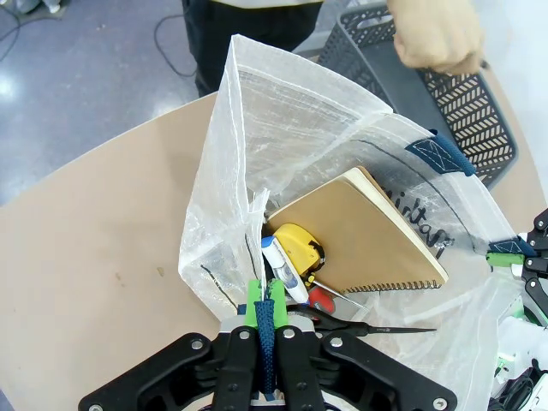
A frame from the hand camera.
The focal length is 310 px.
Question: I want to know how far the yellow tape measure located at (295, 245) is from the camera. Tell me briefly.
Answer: The camera sees the yellow tape measure located at (295, 245) at a depth of 30 centimetres.

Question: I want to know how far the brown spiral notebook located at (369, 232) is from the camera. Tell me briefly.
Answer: The camera sees the brown spiral notebook located at (369, 232) at a depth of 22 centimetres.

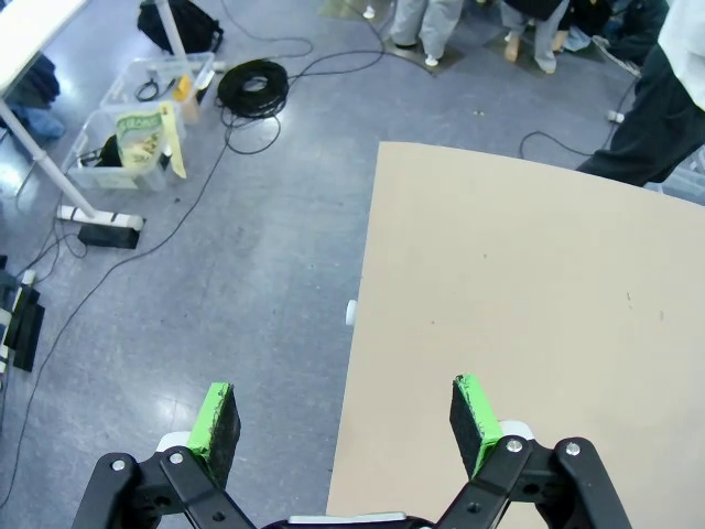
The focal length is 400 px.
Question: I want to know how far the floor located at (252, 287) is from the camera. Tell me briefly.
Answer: The camera sees the floor located at (252, 287) at a depth of 142 centimetres.

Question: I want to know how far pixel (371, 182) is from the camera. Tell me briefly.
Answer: The camera sees pixel (371, 182) at a depth of 157 centimetres.

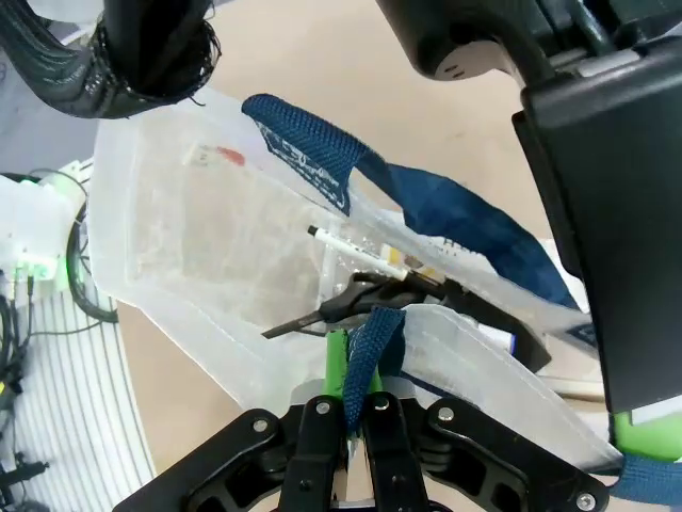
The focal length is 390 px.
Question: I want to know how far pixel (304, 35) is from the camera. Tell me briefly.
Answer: The camera sees pixel (304, 35) at a depth of 47 centimetres.

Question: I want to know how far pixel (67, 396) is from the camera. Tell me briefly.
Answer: The camera sees pixel (67, 396) at a depth of 55 centimetres.

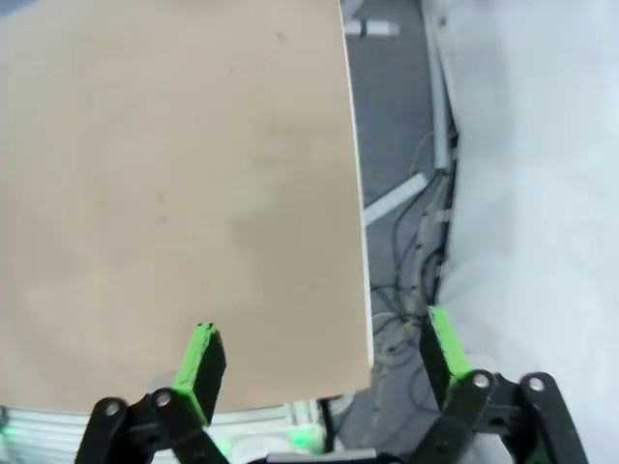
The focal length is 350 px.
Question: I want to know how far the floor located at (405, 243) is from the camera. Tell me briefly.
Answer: The camera sees the floor located at (405, 243) at a depth of 136 centimetres.

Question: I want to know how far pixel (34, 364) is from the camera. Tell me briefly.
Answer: The camera sees pixel (34, 364) at a depth of 38 centimetres.

